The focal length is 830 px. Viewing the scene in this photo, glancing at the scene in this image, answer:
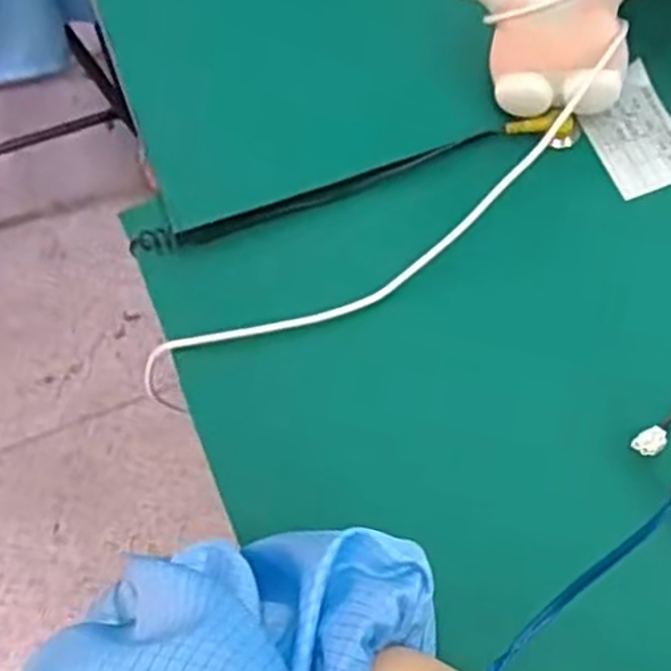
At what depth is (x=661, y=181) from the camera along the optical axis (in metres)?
0.452

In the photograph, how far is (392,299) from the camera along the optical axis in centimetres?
44.4

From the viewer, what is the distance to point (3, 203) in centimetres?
161.4

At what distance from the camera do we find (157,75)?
84.8cm

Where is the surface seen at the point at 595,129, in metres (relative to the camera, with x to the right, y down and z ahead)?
(0.153, -0.119, 0.479)

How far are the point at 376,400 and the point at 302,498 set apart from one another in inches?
2.50

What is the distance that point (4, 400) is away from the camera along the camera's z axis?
1.422 meters

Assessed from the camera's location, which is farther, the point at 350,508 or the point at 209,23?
the point at 209,23

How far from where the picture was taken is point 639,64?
48.0cm

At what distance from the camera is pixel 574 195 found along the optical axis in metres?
0.454

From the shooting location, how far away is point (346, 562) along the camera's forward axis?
321 mm

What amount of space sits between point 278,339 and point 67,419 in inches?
41.18

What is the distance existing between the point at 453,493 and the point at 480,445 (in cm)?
2.9

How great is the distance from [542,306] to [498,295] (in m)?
0.024

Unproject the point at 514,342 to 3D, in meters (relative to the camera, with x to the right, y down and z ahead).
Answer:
(0.096, 0.004, 0.432)

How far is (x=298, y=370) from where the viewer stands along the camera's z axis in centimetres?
44.0

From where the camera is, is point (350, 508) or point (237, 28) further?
point (237, 28)

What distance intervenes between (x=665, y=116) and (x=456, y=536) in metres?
0.272

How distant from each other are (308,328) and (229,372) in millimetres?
46

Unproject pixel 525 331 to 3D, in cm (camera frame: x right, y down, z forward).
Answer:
(10.2, -0.2, 43.1)
